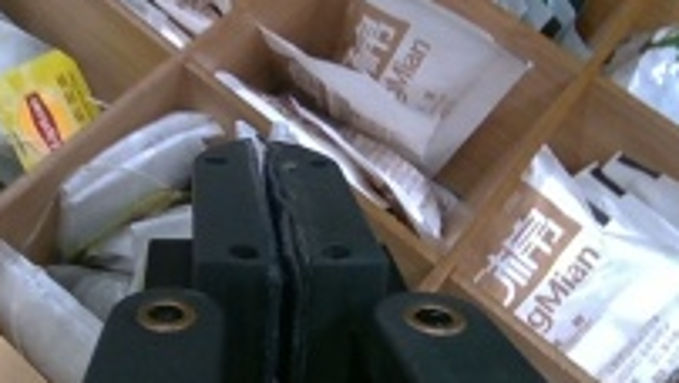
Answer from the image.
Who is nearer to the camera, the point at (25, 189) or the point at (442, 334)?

the point at (442, 334)

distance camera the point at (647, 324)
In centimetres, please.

19.0 cm

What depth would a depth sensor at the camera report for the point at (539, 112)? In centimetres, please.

19.5 cm

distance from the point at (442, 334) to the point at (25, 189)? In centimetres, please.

8.9 cm

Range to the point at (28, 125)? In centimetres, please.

15.0 cm

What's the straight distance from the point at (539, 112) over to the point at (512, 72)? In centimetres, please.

1.3 cm

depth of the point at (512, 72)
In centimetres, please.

19.1 cm

